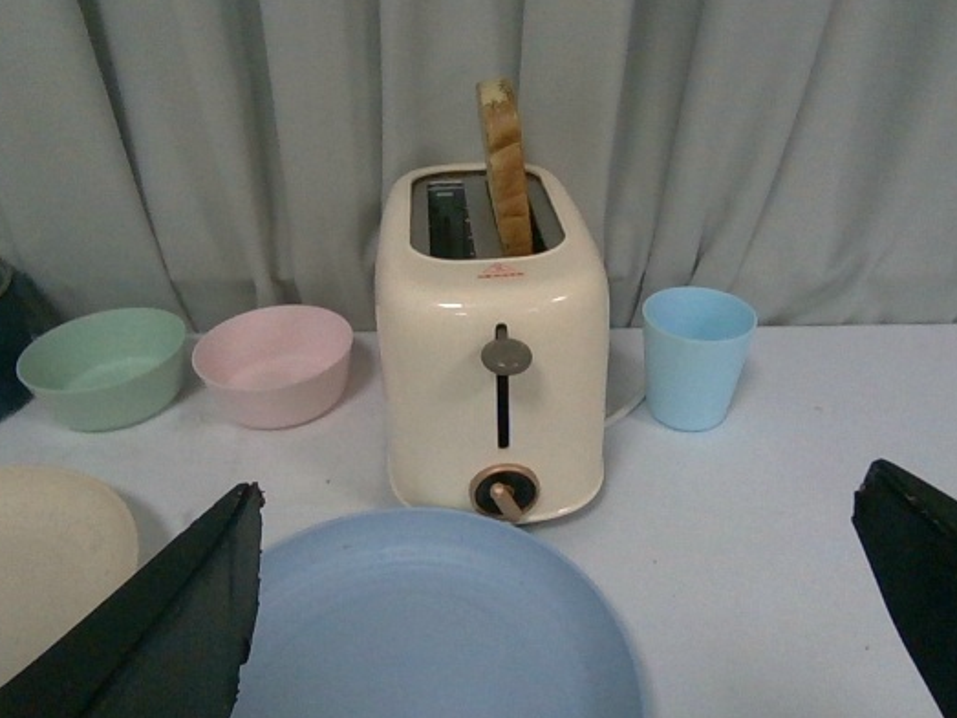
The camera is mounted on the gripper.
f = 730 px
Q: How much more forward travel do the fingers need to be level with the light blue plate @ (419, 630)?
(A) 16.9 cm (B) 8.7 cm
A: (A)
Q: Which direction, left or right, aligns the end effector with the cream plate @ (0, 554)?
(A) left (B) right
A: (A)
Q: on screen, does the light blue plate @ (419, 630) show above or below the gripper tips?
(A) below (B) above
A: (A)
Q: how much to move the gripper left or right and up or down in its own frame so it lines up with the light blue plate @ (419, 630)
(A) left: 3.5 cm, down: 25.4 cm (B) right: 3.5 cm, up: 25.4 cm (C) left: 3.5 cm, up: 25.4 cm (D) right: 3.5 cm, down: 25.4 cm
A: (A)
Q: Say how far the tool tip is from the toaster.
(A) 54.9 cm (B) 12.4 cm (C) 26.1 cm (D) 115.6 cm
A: (C)
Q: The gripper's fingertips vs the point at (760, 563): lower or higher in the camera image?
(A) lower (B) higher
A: (B)
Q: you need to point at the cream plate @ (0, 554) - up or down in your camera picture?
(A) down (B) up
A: (A)
